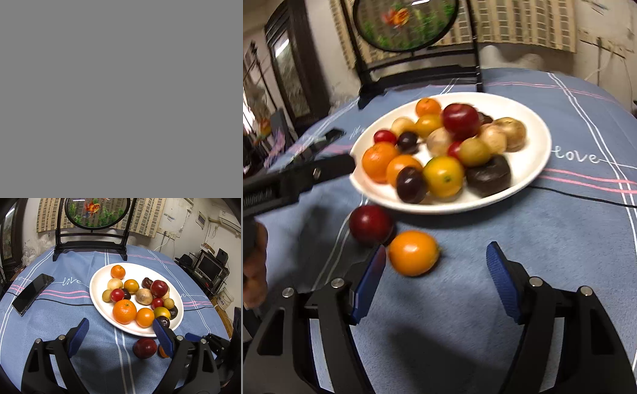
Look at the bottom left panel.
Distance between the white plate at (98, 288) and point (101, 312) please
The distance separating the white plate at (98, 288) and point (101, 312) is roughly 8.4 cm.
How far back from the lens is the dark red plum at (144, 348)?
Seen from the camera, the dark red plum at (144, 348) lies at a depth of 12.0 cm.
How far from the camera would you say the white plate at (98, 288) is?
By my estimate, the white plate at (98, 288) is 22.1 cm from the camera.
